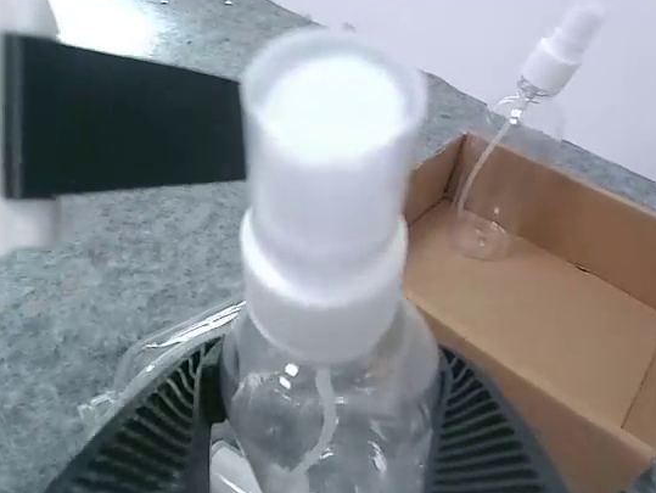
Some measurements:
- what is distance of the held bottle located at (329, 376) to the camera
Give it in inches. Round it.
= 4
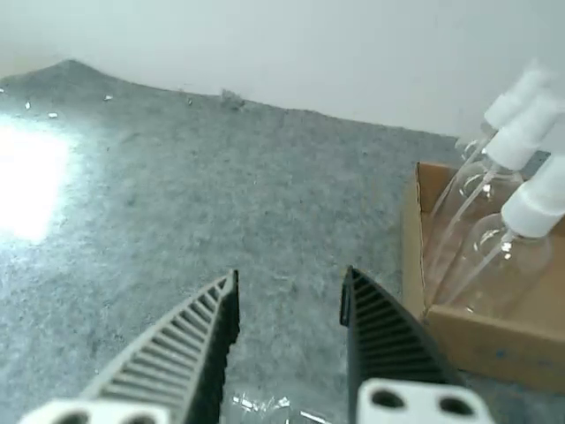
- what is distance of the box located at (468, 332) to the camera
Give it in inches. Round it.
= 10
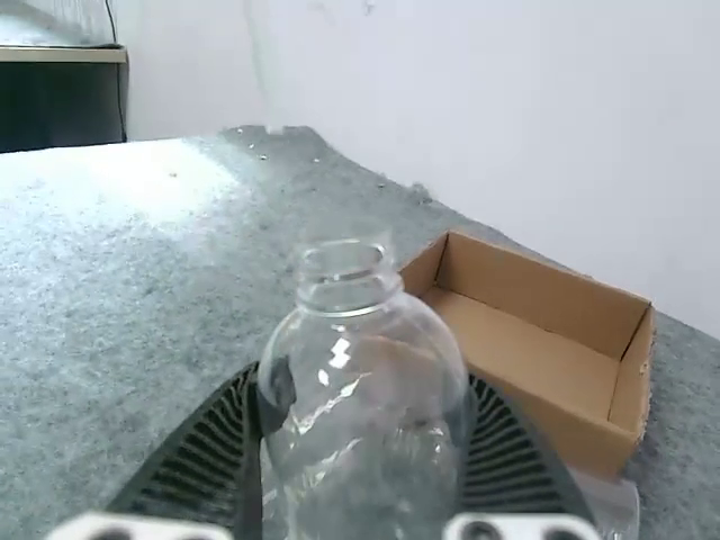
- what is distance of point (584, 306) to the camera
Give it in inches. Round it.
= 15
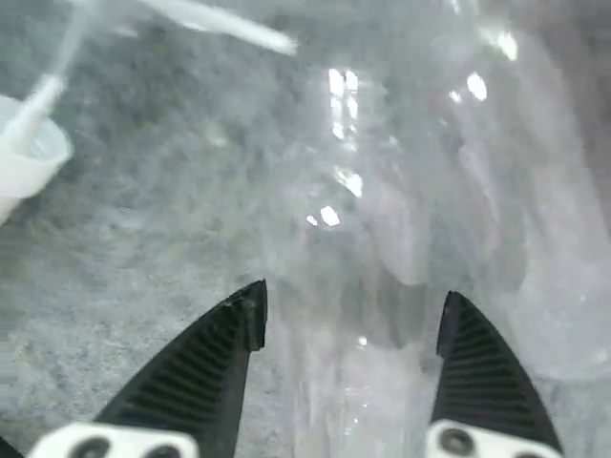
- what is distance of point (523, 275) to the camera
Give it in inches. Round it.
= 6
